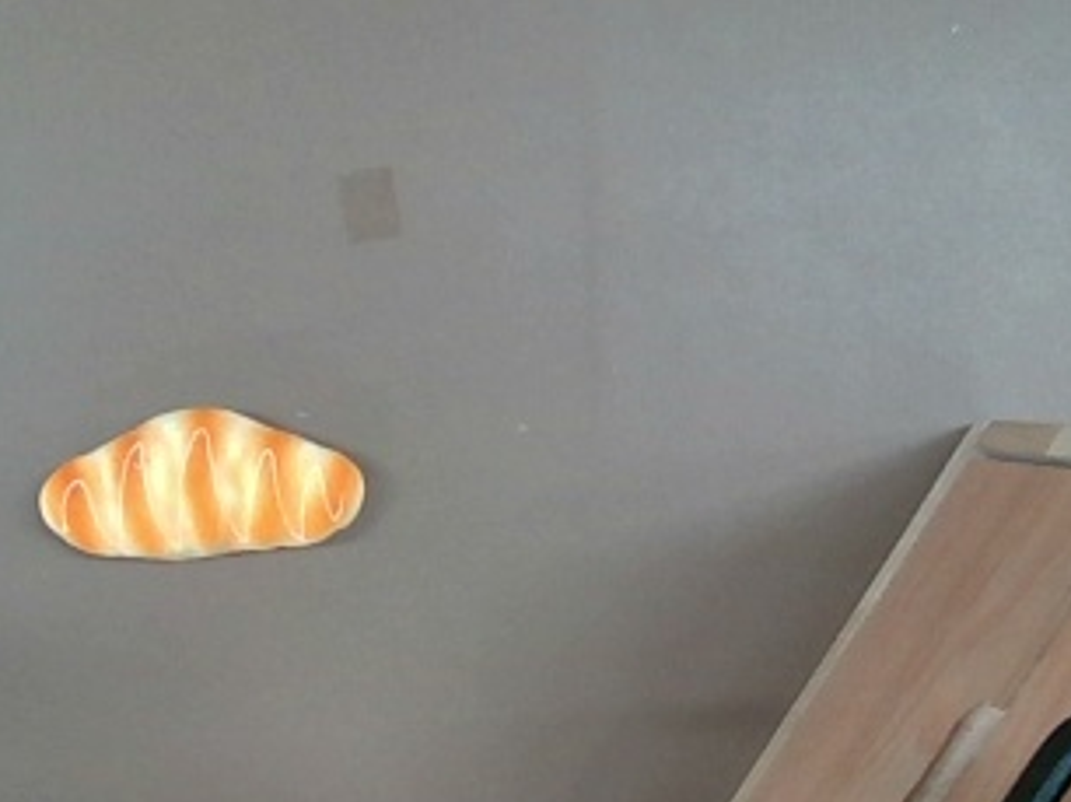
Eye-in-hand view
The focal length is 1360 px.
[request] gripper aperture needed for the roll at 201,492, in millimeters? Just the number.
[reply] 64
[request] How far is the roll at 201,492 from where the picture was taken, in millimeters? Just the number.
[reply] 572
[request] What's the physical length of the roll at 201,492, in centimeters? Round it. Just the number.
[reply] 13
